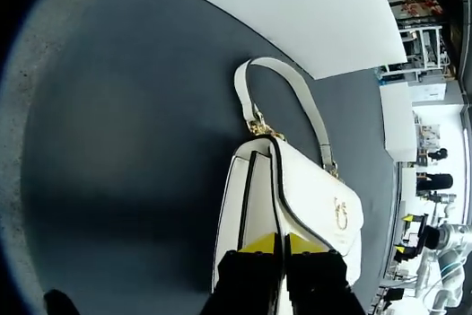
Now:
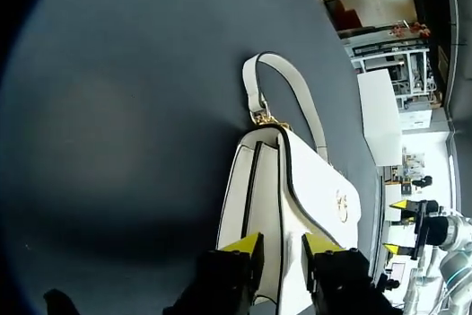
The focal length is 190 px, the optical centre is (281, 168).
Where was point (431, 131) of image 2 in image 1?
[445, 103]
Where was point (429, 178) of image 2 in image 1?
[444, 150]
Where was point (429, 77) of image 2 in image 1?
[442, 52]
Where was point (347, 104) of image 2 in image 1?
[374, 133]
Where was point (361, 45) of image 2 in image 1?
hidden
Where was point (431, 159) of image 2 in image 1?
[446, 131]
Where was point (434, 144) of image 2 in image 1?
[449, 116]
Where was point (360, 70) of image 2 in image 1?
hidden
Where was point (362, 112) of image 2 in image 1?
[383, 125]
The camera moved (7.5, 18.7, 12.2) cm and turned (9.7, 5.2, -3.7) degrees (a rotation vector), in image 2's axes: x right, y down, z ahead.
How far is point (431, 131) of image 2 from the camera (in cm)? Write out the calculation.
In image 1: (445, 103)
Lens distortion: too large to triangulate
Depth by eye ≈ 390.8 cm
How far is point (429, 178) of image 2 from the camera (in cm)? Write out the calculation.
In image 1: (444, 150)
Lens distortion: too large to triangulate
Depth by eye ≈ 378.6 cm
